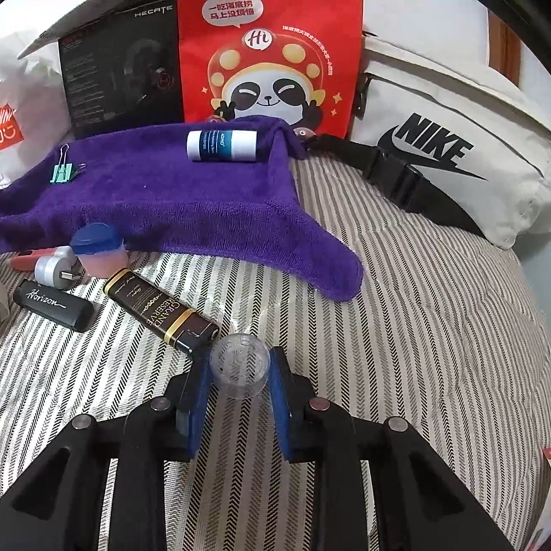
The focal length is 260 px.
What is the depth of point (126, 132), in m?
0.286
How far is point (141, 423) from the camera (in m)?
0.065
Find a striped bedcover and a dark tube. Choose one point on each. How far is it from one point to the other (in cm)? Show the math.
Striped bedcover: pixel (425, 339), depth ≈ 12.9 cm
Dark tube: pixel (161, 311), depth ≈ 13.4 cm
Gap across the image ≈ 15.7 cm
Depth gap = 13.4 - 12.9 = 0.5 cm
Total distance = √(gap across the image² + depth gap²) = √(15.7² + 0.5²) = 15.7 cm
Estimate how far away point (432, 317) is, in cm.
14.0
